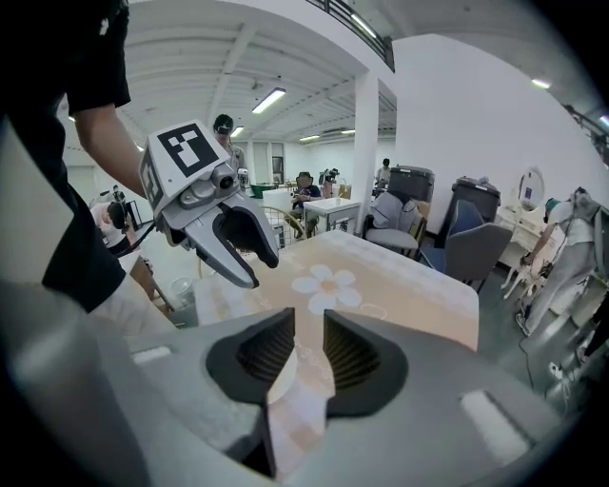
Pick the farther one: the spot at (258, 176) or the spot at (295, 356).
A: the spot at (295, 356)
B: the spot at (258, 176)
B: the spot at (258, 176)
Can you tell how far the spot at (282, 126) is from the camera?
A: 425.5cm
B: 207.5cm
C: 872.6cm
A: 425.5cm
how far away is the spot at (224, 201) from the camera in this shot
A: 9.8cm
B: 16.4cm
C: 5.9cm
B: 16.4cm
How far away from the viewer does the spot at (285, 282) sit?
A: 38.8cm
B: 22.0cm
A: 38.8cm
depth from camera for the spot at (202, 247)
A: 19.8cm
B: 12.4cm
B: 12.4cm
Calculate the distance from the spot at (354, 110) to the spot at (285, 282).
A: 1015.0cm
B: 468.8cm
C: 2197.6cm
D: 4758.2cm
B: 468.8cm
